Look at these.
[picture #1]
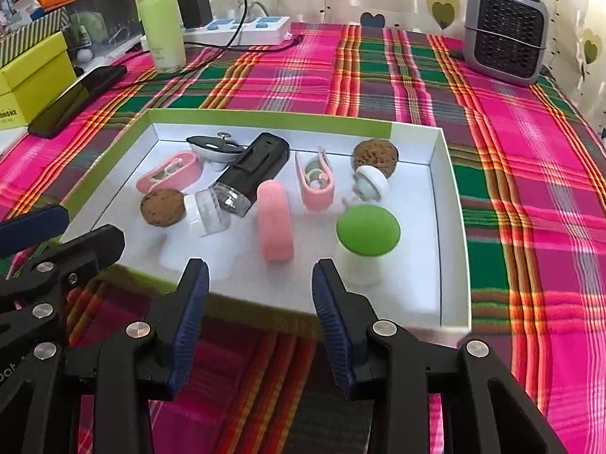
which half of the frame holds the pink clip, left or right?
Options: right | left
left
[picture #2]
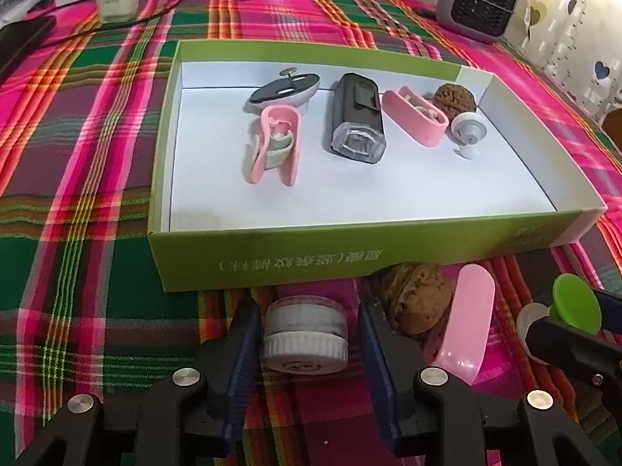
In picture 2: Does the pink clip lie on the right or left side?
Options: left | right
right
